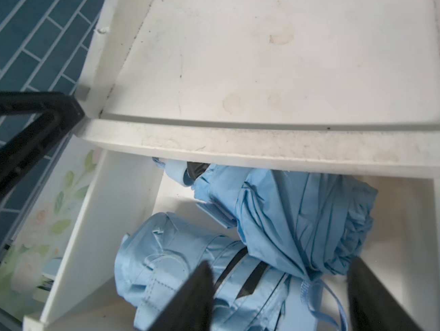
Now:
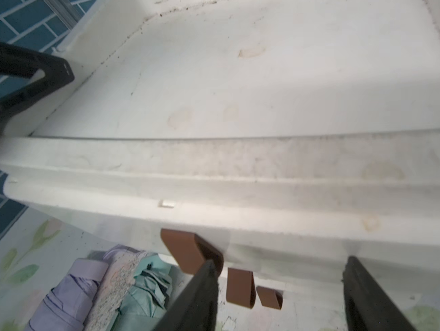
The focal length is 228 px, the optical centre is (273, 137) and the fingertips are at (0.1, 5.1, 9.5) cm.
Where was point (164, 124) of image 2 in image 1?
[220, 108]
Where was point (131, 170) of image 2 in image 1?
[214, 151]
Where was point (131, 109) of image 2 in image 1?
[186, 92]
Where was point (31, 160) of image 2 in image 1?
[126, 140]
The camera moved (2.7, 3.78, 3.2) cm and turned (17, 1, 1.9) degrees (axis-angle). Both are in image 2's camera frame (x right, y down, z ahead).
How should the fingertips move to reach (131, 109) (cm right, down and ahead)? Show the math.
Same point in image 1: (186, 92)
Lens distortion: small
With the camera's turn undone = (186, 92) rotated by (-17, -1, -1.9) degrees = (182, 163)
Disparity in y = 163 - 109 = 54 px
Pixels from centre = 163 - 137 = 26 px
Depth = (focal length × move down - pixels from centre × move ahead) / disparity = (228 × 3.78 - 26 × 3.2) / 54 = (861.84 - 83.2) / 54 = 778.64 / 54 = 14.4 cm
Right of the camera ≈ -9.0 cm
Down from the camera ≈ -1.6 cm
From the fingertips = (right, down, depth) - fingertips = (-9.0, -1.6, 14.4) - (0.1, 5.1, 9.5) = (-9.1, -6.7, 4.9) cm
Between the fingers? no
